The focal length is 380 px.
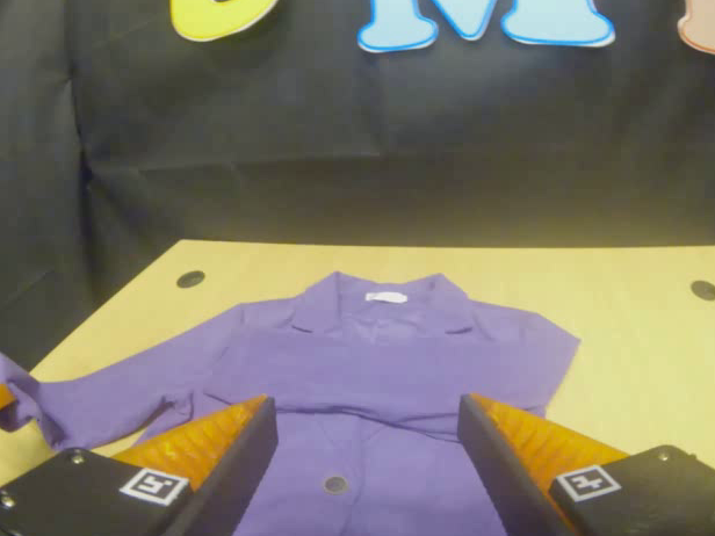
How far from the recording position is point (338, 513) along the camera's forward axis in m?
0.234

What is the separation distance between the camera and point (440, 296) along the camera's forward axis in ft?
1.555

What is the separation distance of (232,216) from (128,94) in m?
0.394

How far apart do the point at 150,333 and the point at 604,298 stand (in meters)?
0.637

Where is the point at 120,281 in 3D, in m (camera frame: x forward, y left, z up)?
(0.917, 0.682, -0.060)

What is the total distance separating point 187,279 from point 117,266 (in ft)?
1.548

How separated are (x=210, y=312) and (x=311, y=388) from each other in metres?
0.245

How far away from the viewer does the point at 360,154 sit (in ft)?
1.781

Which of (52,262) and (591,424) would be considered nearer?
(591,424)

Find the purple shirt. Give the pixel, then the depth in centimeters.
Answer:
[370,366], 38.4 centimeters

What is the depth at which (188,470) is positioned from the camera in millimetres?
88

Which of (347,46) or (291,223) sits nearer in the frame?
(347,46)

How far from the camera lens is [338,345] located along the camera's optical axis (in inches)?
16.82

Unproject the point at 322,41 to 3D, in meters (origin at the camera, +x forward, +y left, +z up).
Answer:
(0.456, 0.057, 0.379)

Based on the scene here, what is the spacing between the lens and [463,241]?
585mm

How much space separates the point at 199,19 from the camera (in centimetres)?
47.5

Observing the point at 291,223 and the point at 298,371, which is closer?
the point at 298,371

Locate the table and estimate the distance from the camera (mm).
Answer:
(672, 366), 289 mm

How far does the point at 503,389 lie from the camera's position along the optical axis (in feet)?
1.061
